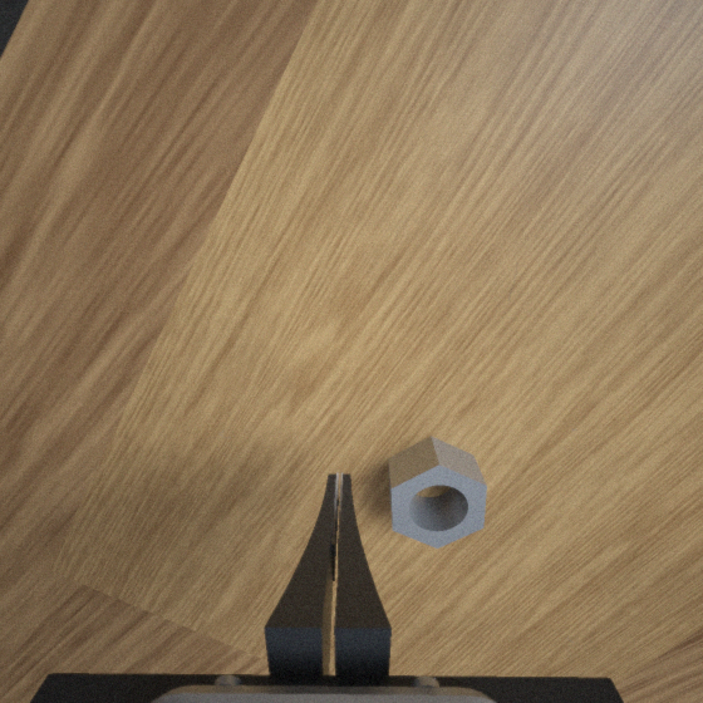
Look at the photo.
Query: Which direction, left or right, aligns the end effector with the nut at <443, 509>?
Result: Confirmed: right.
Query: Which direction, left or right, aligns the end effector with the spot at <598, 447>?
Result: Confirmed: right.
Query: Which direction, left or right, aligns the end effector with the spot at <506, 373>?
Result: Confirmed: right.
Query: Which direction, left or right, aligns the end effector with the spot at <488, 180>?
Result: Confirmed: right.
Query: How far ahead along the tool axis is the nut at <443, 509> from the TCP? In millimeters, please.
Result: 31 millimeters forward.
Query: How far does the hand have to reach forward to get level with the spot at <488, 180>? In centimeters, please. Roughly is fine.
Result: Close to 4 centimeters.
